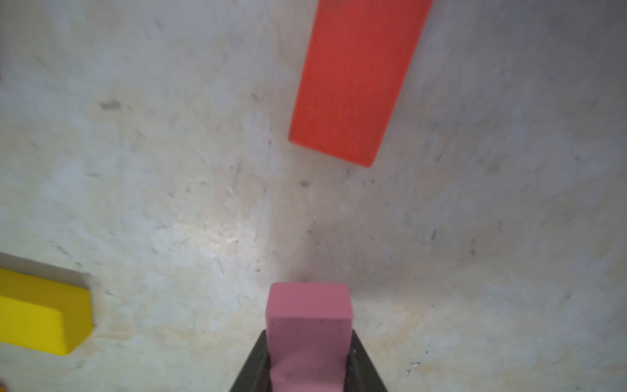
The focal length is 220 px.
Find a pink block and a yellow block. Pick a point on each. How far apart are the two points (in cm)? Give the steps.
Pink block: pixel (310, 309), depth ~ 7.0 cm
Yellow block: pixel (55, 327), depth ~ 9.9 cm
Gap across the image ~ 11.7 cm
Depth gap = 9.9 - 7.0 = 2.9 cm
Straight-line distance = sqrt(gap across the image**2 + depth gap**2) = sqrt(11.7**2 + 2.9**2) = 12.1 cm
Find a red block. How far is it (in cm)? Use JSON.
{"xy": [364, 34], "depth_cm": 5.9}
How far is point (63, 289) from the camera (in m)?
0.105
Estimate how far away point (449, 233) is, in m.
0.094
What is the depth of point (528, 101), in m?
0.076
